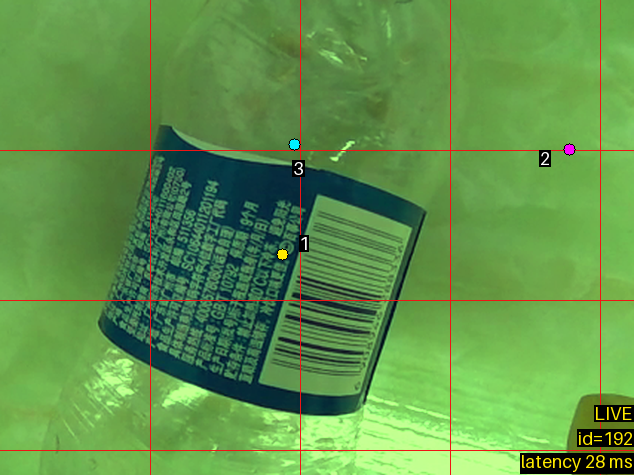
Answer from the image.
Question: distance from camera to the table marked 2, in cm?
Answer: 16

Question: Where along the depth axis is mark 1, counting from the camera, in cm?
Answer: 10

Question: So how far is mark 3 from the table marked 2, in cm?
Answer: 9

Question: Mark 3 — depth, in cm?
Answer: 10

